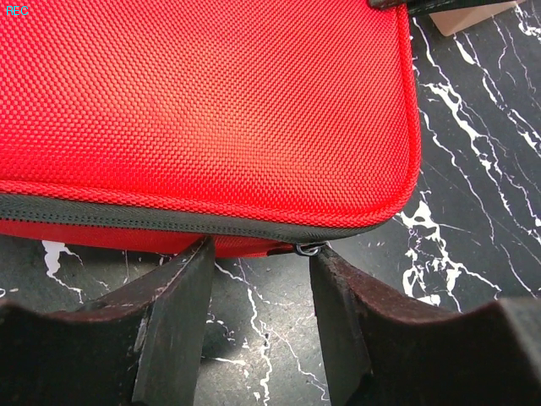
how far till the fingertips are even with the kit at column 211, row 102 1.7 cm
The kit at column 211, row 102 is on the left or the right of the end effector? Left
